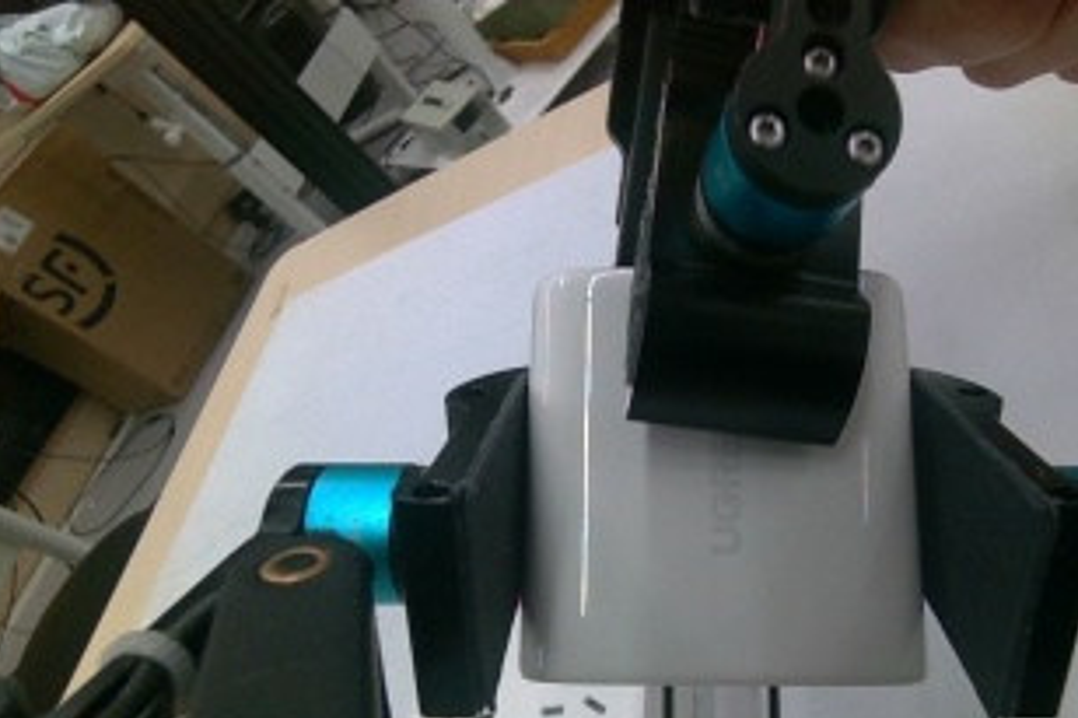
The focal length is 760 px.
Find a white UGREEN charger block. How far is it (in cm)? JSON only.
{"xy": [726, 562], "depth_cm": 9.0}
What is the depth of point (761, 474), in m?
0.092
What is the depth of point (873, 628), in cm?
9.0
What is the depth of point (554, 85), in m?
1.956
